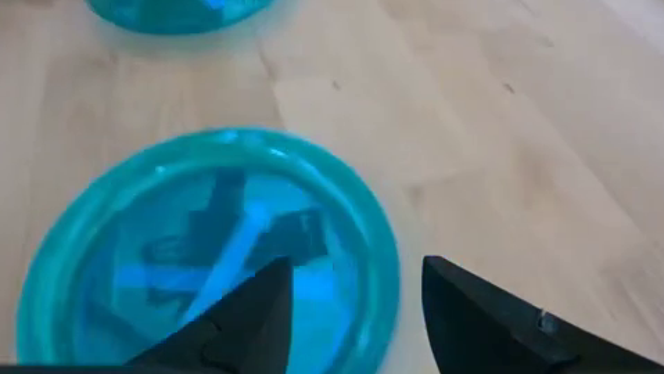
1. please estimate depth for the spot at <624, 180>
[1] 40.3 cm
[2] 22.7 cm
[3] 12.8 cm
2
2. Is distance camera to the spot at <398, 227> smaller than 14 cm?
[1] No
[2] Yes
1
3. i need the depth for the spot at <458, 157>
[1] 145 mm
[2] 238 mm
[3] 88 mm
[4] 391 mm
2
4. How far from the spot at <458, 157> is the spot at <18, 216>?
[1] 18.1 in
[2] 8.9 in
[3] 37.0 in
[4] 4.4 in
2
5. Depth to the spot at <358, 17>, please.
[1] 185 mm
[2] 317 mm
2
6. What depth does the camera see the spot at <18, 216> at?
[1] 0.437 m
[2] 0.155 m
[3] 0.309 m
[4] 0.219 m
4
